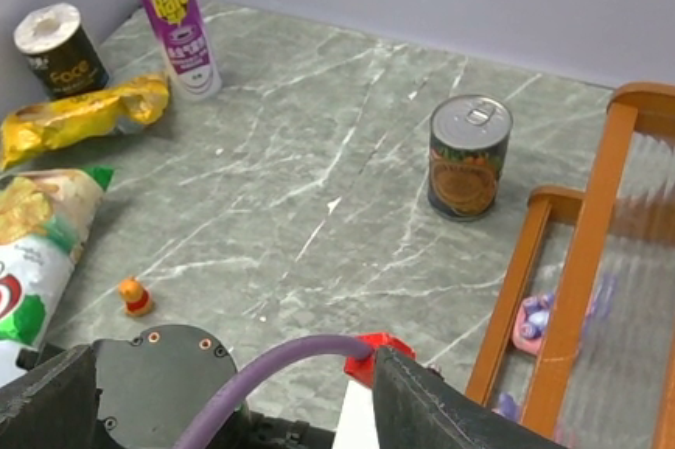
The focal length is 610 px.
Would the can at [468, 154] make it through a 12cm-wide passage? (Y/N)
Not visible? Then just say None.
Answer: Y
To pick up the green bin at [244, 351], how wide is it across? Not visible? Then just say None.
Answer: None
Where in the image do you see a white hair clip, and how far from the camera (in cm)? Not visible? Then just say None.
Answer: None
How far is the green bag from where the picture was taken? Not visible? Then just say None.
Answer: 63.8cm
